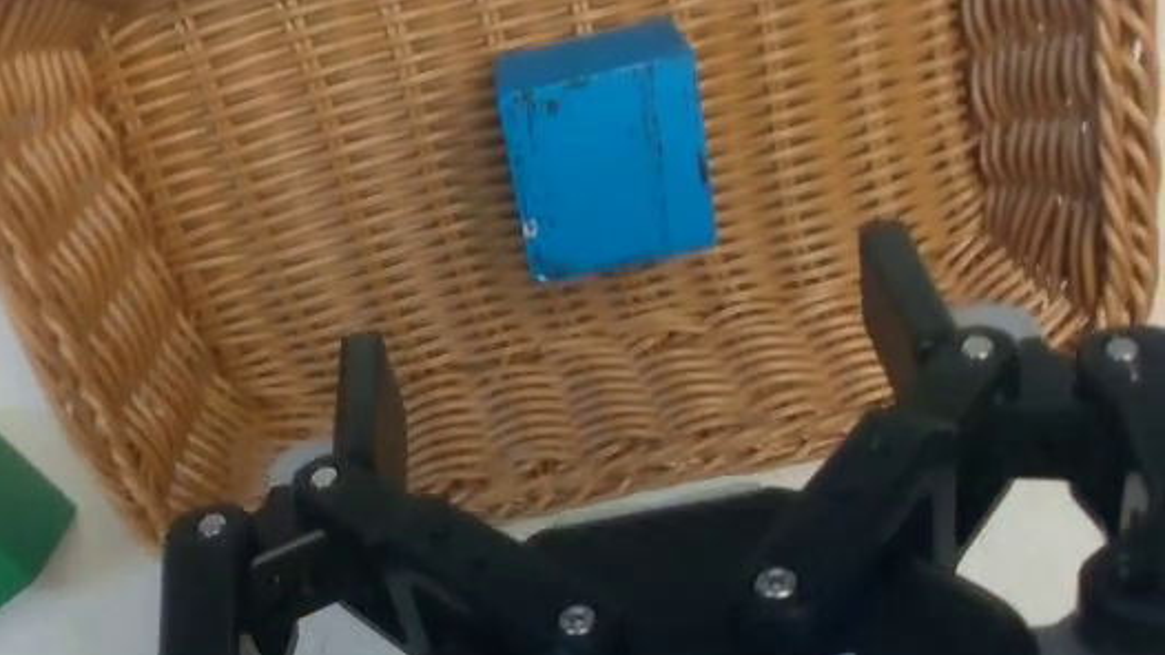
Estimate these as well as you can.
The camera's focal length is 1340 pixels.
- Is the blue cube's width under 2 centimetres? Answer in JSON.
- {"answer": false}
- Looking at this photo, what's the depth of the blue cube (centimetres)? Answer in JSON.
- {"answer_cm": 34.2}
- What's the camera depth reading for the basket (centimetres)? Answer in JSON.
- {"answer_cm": 37.4}
